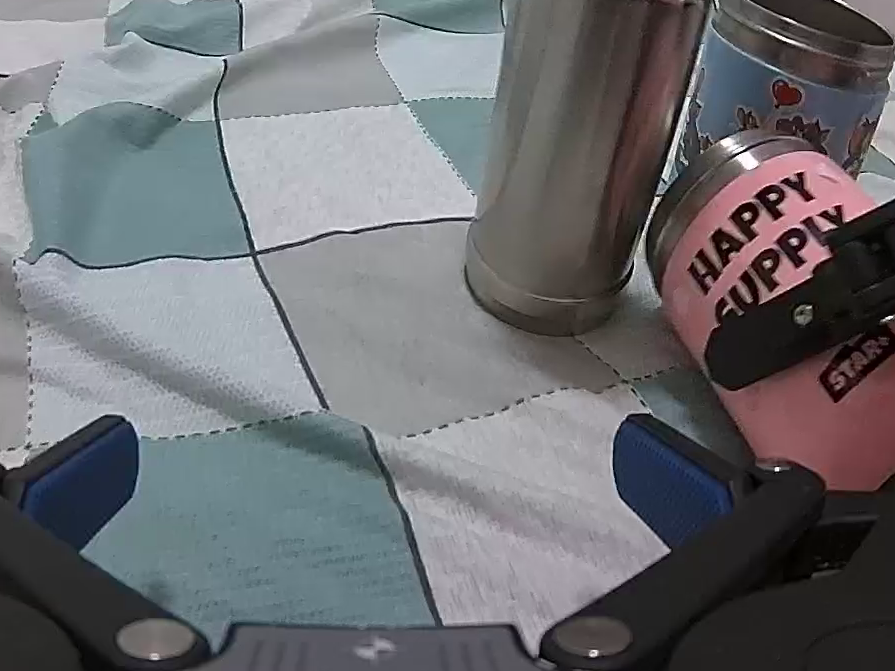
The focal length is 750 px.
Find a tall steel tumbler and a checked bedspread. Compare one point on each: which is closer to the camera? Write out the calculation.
Tall steel tumbler: at (592, 121), depth ≈ 21.6 cm
Checked bedspread: at (80, 169), depth ≈ 30.3 cm
Compare the depths: 21.6 < 30.3
Closer to the camera: tall steel tumbler
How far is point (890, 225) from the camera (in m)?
0.14
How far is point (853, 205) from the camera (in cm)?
19.4
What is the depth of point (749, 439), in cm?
19.5
